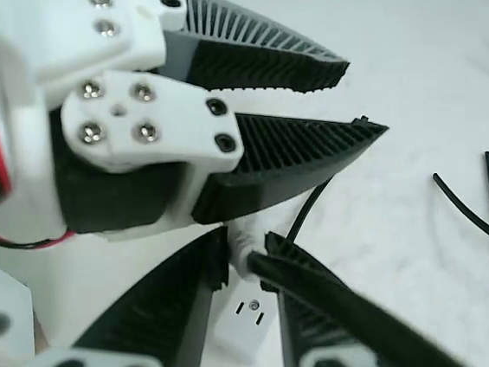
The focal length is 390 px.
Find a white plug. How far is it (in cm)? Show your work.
Location: (242, 325)
Opposite edges: (224, 309), (268, 330)
Size in pixels = √((268 - 224)² + (330 - 309)²) = 49 px
Real size ≈ 2.7 cm
Distance = focal length · real size / size in pixels = 390 · 2.7 / 49 = 21.5 cm
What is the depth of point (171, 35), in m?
0.109
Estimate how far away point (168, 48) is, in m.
0.112
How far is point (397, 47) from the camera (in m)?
0.363
